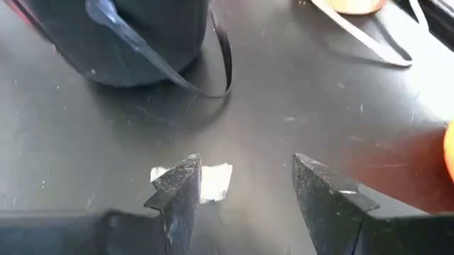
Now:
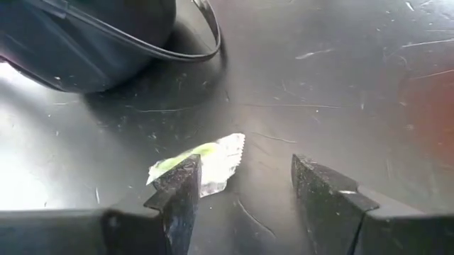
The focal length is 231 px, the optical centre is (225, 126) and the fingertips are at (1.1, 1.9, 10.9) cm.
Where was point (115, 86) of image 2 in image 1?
[133, 86]
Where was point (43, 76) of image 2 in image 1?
[76, 61]
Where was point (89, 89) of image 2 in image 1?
[105, 81]
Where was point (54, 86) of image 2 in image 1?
[80, 70]
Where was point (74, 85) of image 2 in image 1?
[95, 73]
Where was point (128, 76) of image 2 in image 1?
[149, 84]
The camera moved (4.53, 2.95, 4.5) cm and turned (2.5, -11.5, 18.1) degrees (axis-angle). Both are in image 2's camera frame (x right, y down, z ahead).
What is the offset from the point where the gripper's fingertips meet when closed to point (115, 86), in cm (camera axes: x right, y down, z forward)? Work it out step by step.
Match in image 1: (133, 86)
Lens distortion: small
With the camera's turn undone = (133, 86) rotated by (-2.5, 11.5, -18.1) degrees = (177, 120)
Disparity in x = 177 - 115 = 62 px
Pixels from centre = 177 - 225 = -48 px
Depth = (focal length * move right - pixels from centre * move ahead) / disparity = (231 * 4.53 - (-48) * 4.5) / 62 = (1046.43 - (-216)) / 62 = 1262.43 / 62 = 20.4 cm
Right of the camera = (x - centre x) * depth / focal length = (115 - 225) * 20.4 / 231 = -9.7 cm
Down from the camera = (y - centre y) * depth / focal length = (86 - 126) * 20.4 / 231 = -3.5 cm
Offset = (right, down, depth) - fingertips = (-9.7, -3.5, 20.4) - (1.1, 1.9, 10.9) = (-10.8, -5.4, 9.5) cm
Between the fingers? no
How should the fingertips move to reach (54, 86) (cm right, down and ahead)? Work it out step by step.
Match in image 1: (80, 70)
Lens distortion: small
With the camera's turn undone = (80, 70) rotated by (-2.5, 11.5, -18.1) degrees = (131, 121)
Disparity in x = 131 - 54 = 77 px
Pixels from centre = 131 - 225 = -94 px
Depth = (focal length * move right - pixels from centre * move ahead) / disparity = (231 * 4.53 - (-94) * 4.5) / 77 = (1046.43 - (-423)) / 77 = 1469.43 / 77 = 19.1 cm
Right of the camera ≈ -14.3 cm
Down from the camera ≈ -3.3 cm
Offset = (right, down, depth) - fingertips = (-14.3, -3.3, 19.1) - (1.1, 1.9, 10.9) = (-15.4, -5.2, 8.2) cm
Between the fingers? no
